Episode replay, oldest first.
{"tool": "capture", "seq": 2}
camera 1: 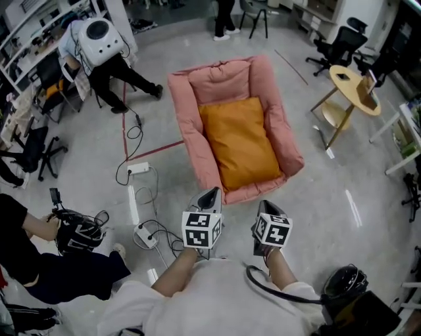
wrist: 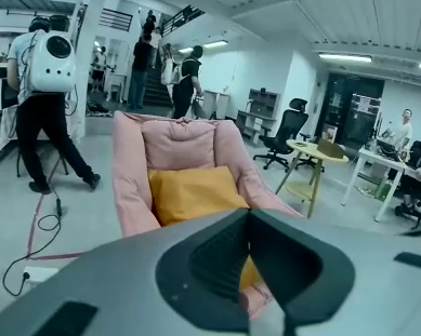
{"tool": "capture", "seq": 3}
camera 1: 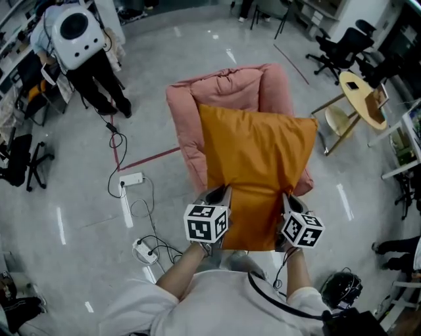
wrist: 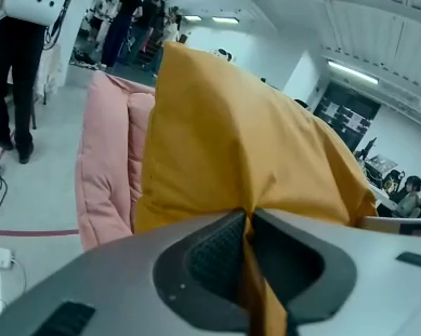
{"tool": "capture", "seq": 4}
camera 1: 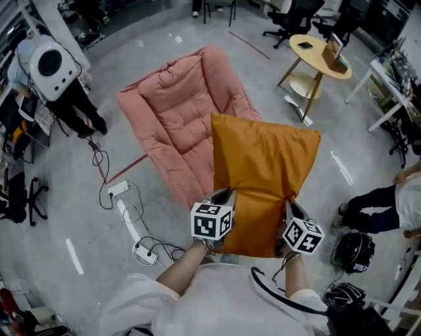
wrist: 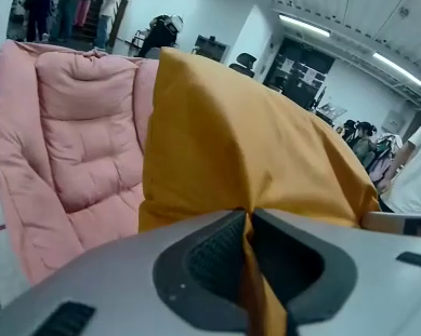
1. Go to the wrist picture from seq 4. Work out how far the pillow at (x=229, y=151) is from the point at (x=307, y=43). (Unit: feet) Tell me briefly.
16.8ft or so.
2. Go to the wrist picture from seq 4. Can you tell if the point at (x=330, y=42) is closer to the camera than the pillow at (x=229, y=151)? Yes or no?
No
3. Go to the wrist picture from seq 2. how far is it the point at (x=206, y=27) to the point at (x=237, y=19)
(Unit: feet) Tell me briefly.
Approximately 5.2ft.
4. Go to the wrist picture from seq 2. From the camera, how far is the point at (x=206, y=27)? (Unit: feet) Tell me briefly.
Depth: 11.6ft.
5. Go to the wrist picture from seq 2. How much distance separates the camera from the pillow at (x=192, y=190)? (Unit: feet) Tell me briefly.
Depth: 2.0ft.
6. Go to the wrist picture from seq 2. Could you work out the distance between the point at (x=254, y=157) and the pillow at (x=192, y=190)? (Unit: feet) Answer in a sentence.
They're about 7.6ft apart.
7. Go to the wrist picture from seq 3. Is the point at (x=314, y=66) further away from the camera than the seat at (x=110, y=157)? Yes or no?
Yes
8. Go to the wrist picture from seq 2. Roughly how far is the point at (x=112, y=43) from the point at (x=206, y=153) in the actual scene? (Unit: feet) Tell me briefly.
Somewhere around 19.2ft.
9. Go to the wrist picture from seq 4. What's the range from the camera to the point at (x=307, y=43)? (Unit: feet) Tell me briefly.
Close to 10.0ft.
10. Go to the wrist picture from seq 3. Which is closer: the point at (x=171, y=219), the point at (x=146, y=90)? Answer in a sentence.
That would be the point at (x=171, y=219).
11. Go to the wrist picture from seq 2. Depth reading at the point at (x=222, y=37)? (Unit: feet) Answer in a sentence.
Its depth is about 12.1ft.
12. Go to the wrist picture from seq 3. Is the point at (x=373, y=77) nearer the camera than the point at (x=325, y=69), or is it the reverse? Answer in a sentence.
The point at (x=373, y=77) is the nearer one.
